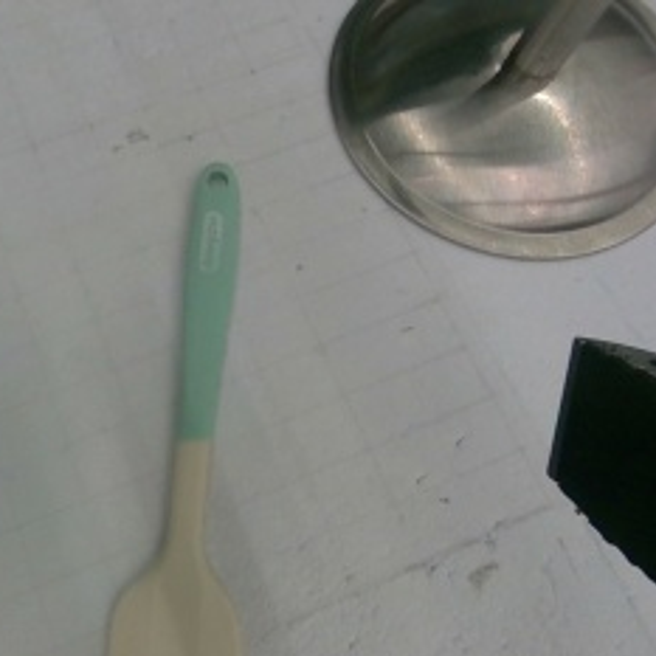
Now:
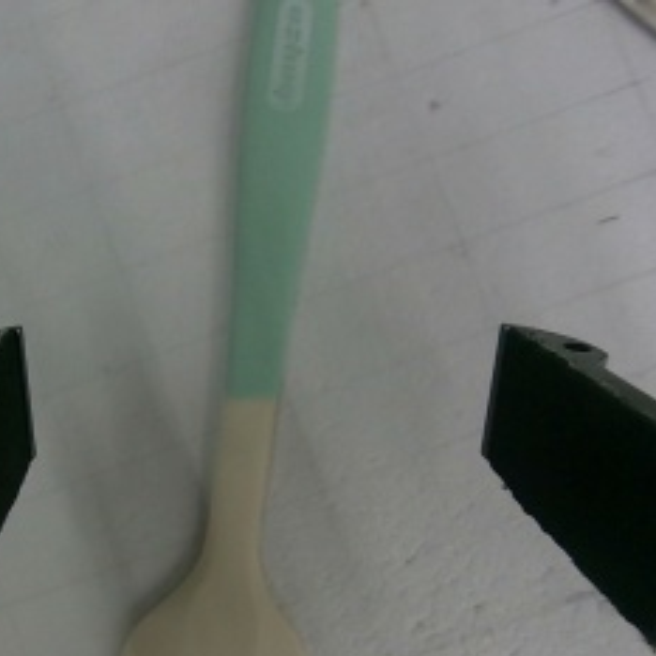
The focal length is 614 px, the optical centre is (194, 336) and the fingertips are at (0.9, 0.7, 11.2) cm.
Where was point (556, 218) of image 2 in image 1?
[376, 329]
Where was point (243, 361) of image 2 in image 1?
[189, 417]
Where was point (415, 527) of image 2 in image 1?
[303, 525]
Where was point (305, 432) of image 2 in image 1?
[229, 465]
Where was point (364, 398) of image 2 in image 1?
[266, 441]
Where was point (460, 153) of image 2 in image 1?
[316, 294]
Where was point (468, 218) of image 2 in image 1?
[324, 330]
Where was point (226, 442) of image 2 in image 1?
[180, 469]
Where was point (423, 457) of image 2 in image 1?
[304, 479]
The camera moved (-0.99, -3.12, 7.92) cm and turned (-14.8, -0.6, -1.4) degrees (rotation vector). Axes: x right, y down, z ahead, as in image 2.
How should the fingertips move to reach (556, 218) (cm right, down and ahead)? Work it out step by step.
In image 1: (376, 329)
Lens distortion: small
Without the rotation = (376, 329) rotated by (14.8, 0.6, 1.4) degrees = (392, 171)
Shift in x = 392 - 556 = -164 px
Pixels from centre = 392 - 194 = 198 px
Depth = (focal length * move right - pixels from centre * move ahead) / shift = (614 * (-0.99) - 198 * 7.92) / (-164) = (-607.86 - 1568.16) / (-164) = -2176.02 / (-164) = 13.3 cm
Right of the camera = (x - centre x) * depth / focal length = (556 - 194) * 13.3 / 614 = 7.8 cm
Down from the camera = (y - centre y) * depth / focal length = (218 - 336) * 13.3 / 614 = -2.6 cm
Offset = (right, down, depth) - fingertips = (7.8, -2.6, 13.3) - (0.9, 0.7, 11.2) = (6.9, -3.3, 2.1) cm
If I closed now, would that point be between the fingertips? no
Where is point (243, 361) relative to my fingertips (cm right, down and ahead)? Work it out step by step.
In image 1: (189, 417)
Lens distortion: small
Without the rotation = (189, 417) rotated by (14.8, 0.6, 1.4) degrees = (195, 257)
Shift in y = 257 - 361 = -104 px
Pixels from centre = 257 - 336 = -79 px
Depth = (focal length * move down - pixels from centre * move ahead) / shift = (614 * (-3.12) - (-79) * 7.92) / (-104) = (-1915.68 - (-625.68)) / (-104) = -1290 / (-104) = 12.4 cm
Right of the camera = (x - centre x) * depth / focal length = (243 - 194) * 12.4 / 614 = 1.0 cm
Down from the camera = (y - centre y) * depth / focal length = (361 - 336) * 12.4 / 614 = 0.5 cm
Offset = (right, down, depth) - fingertips = (1.0, 0.5, 12.4) - (0.9, 0.7, 11.2) = (0.1, -0.2, 1.2) cm
If I closed now, would that point be between the fingertips? maybe
